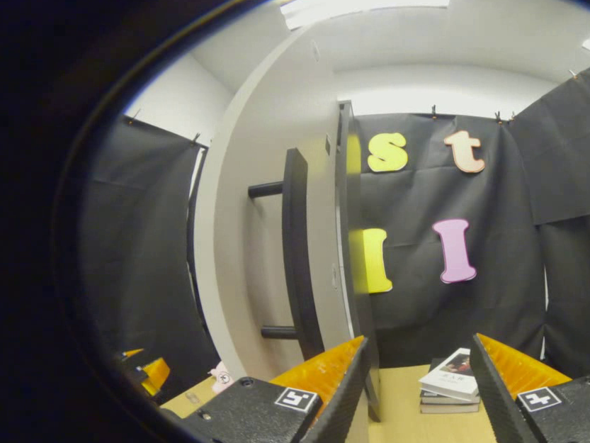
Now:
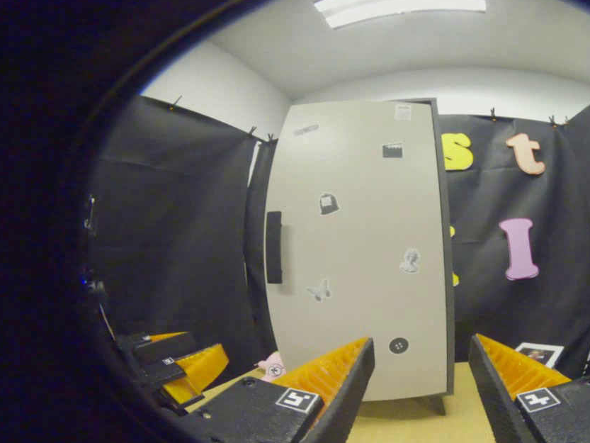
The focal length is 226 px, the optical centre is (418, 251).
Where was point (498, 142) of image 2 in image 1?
[436, 140]
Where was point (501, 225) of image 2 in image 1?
[435, 226]
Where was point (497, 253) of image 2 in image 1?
[431, 256]
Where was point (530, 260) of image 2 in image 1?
[466, 262]
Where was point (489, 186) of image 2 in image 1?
[424, 186]
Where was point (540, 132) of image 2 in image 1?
[482, 129]
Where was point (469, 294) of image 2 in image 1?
[403, 299]
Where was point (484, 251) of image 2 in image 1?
[417, 255]
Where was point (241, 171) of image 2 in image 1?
[185, 180]
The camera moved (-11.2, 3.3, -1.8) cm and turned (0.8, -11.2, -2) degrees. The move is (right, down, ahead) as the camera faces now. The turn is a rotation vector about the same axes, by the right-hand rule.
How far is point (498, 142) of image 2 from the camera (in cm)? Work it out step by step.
Same point in image 1: (436, 140)
Lens distortion: too large to triangulate
Depth by eye ≈ 104.9 cm
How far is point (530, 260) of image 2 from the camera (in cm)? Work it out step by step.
Same point in image 1: (466, 262)
Lens distortion: too large to triangulate
Depth by eye ≈ 93.3 cm
